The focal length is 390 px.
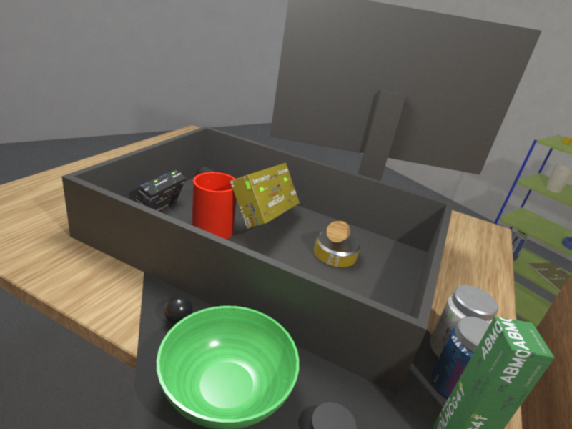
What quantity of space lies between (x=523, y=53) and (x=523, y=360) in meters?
0.711

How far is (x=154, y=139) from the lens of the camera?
1169 millimetres

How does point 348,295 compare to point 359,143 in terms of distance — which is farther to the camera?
point 359,143

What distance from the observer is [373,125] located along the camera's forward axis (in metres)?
0.898

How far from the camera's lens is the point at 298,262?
0.739 meters

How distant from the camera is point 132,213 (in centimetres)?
60.7

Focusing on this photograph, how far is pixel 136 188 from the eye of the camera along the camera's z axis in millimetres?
802

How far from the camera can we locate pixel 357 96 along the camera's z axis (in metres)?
0.897

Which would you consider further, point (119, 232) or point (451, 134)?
point (451, 134)

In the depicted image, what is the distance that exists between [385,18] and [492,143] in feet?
1.240

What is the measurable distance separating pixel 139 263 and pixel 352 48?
61.9cm

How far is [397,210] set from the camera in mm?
832

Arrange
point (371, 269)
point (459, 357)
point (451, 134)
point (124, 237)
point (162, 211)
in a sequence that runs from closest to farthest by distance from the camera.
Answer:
point (459, 357)
point (124, 237)
point (371, 269)
point (162, 211)
point (451, 134)

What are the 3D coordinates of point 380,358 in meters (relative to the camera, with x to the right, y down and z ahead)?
(0.123, 0.187, 0.510)

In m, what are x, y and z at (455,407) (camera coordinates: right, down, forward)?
(0.190, 0.218, 0.443)

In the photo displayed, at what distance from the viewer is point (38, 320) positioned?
66.83 inches

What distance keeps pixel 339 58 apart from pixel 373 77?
3.45 inches

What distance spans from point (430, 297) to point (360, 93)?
53.9 centimetres

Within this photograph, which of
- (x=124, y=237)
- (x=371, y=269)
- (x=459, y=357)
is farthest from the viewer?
(x=371, y=269)

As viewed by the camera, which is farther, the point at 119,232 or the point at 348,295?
the point at 119,232

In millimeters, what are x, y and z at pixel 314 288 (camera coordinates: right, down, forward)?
(38, 96, 511)

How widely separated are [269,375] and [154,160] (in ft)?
1.702

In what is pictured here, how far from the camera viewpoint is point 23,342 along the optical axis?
159.2 cm
